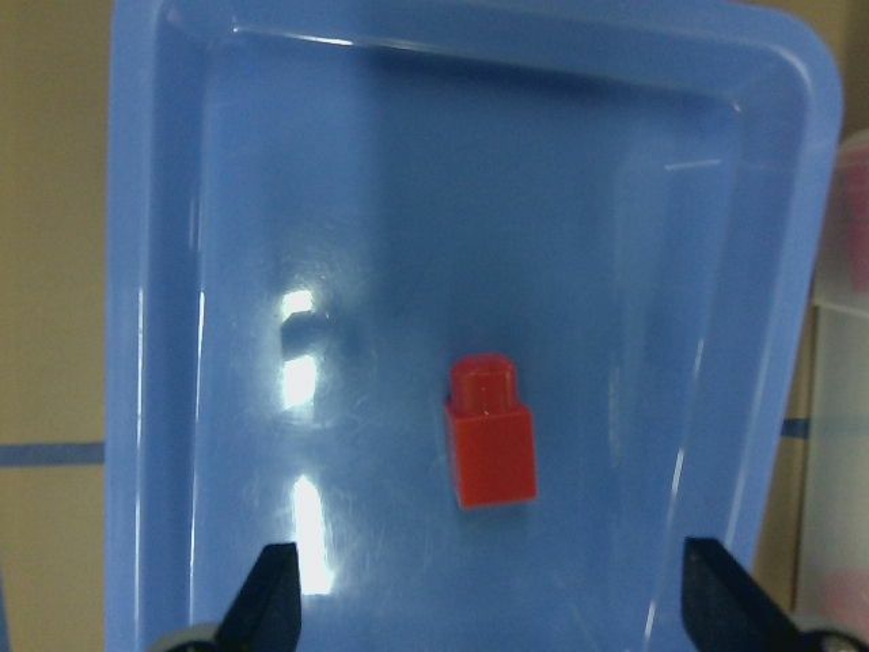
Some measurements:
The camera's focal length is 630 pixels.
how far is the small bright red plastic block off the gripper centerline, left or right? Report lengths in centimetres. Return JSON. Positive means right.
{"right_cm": 0.9}

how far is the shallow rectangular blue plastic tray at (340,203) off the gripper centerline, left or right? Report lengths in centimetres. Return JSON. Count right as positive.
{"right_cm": -5.5}

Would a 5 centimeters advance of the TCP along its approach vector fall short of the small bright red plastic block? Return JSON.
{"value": true}

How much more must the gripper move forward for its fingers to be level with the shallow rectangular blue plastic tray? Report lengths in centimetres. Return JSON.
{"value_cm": 12.1}

